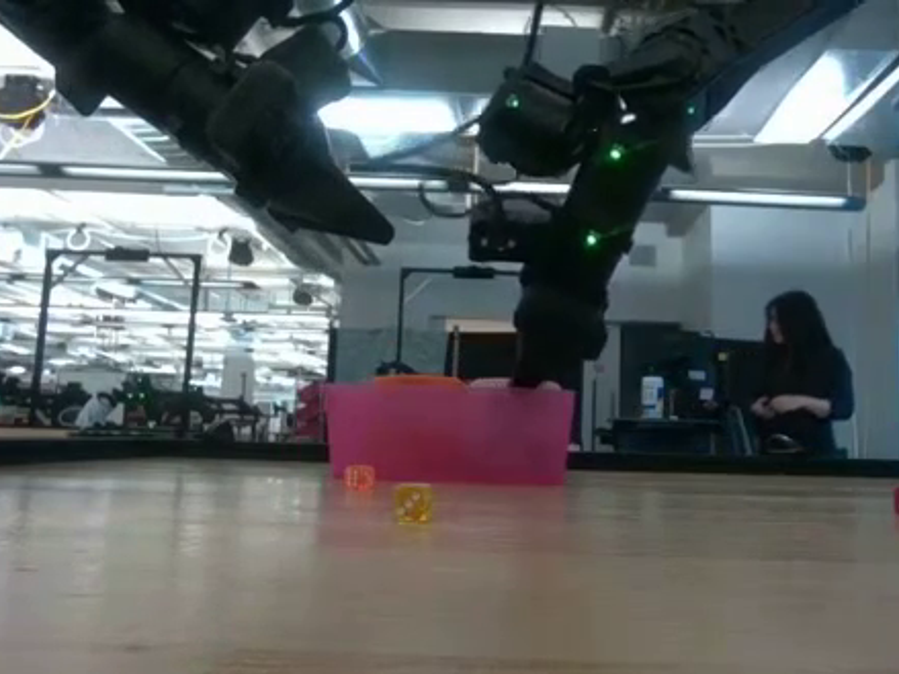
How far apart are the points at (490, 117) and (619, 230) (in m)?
0.123
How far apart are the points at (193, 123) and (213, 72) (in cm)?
3.5
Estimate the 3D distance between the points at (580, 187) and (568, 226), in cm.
2.8
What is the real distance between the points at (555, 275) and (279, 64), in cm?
22.0
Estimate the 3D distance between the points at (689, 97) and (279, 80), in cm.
25.6
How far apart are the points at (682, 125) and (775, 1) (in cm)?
9.6
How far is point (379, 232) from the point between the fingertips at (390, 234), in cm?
1.2
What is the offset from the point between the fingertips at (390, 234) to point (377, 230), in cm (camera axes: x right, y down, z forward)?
-0.6, 0.0, -1.1
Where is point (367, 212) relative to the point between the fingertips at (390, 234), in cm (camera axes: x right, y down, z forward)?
-1.1, -1.2, -1.5
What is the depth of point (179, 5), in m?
0.418
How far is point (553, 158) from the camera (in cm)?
48.4
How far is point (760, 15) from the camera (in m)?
0.448
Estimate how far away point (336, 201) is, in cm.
42.8
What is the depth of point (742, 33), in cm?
44.7
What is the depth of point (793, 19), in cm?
44.3
